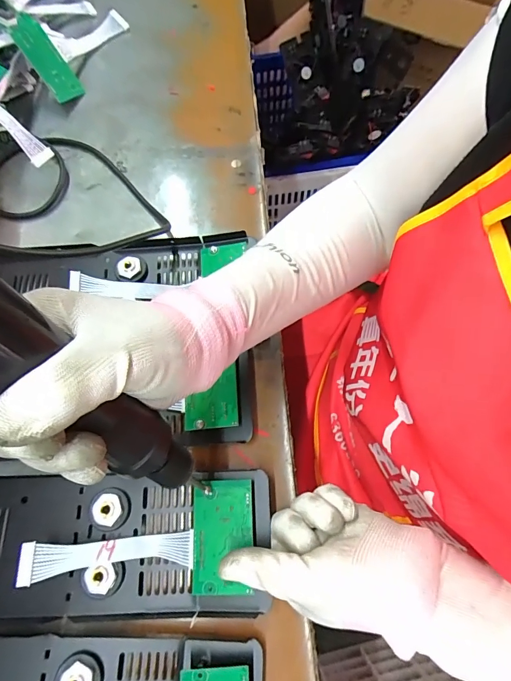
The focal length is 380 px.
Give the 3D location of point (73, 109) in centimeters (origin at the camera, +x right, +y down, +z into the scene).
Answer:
(-21.9, -27.9, 46.6)

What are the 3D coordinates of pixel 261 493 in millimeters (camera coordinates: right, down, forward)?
(5, 117, 288)

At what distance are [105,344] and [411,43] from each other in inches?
61.57

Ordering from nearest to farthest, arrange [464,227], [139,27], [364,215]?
[464,227] < [364,215] < [139,27]

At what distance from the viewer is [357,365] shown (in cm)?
37.1

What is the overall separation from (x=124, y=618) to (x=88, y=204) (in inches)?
15.07

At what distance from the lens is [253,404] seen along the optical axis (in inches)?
13.12

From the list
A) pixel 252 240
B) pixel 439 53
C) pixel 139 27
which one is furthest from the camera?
pixel 439 53

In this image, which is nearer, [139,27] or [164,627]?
[164,627]

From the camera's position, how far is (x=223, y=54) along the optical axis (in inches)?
19.28

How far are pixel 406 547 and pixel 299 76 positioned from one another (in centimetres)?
133.0

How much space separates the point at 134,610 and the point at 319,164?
0.987 metres

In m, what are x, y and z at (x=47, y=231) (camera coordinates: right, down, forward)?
(-0.215, -0.113, 0.398)

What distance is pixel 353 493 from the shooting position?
41.9 cm

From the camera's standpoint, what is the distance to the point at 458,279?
0.214 meters

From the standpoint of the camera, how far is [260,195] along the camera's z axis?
1.357 feet

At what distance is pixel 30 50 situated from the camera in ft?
1.430

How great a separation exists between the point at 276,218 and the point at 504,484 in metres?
0.956

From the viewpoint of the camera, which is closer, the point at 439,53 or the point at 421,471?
the point at 421,471

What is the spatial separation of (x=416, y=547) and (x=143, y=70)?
1.930 ft

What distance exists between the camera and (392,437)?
28.8cm

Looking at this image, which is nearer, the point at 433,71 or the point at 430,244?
the point at 430,244

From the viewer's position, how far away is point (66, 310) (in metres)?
0.171
